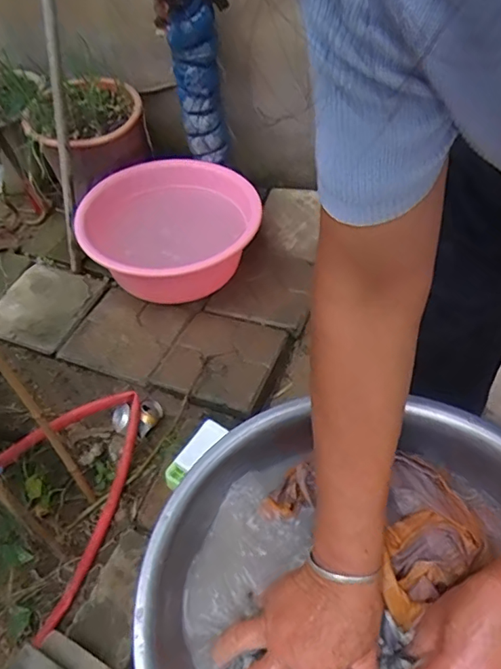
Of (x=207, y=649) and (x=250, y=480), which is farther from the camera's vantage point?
(x=250, y=480)

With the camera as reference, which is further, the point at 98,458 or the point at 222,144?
the point at 222,144

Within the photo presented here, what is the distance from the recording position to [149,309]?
132.1cm

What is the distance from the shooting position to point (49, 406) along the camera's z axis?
3.745 ft

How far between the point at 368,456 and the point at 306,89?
1.279 metres

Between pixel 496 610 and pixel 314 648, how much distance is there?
13.0cm

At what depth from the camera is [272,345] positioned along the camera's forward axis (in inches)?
47.36

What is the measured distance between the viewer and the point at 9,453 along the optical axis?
994mm

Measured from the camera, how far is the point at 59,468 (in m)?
1.009

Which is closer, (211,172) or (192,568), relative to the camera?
(192,568)

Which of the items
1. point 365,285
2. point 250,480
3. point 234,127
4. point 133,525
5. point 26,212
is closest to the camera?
point 365,285

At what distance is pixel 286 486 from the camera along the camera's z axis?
49.5 cm

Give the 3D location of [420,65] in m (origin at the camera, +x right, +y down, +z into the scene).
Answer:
(0.080, -0.127, 0.253)

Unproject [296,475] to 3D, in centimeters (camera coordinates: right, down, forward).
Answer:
(4.3, 13.4, 49.6)

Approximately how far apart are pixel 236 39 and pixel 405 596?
1252 millimetres

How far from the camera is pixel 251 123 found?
143.0 centimetres

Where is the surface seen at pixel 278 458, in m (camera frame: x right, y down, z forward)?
(0.028, 0.124, 0.524)

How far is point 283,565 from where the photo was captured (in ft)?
1.483

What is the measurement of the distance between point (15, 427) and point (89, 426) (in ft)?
0.508

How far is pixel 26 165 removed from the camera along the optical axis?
1379 millimetres

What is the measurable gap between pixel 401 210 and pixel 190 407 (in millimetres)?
854

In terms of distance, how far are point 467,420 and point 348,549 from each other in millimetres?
169

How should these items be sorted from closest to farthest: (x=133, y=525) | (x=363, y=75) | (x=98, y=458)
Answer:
(x=363, y=75) → (x=133, y=525) → (x=98, y=458)
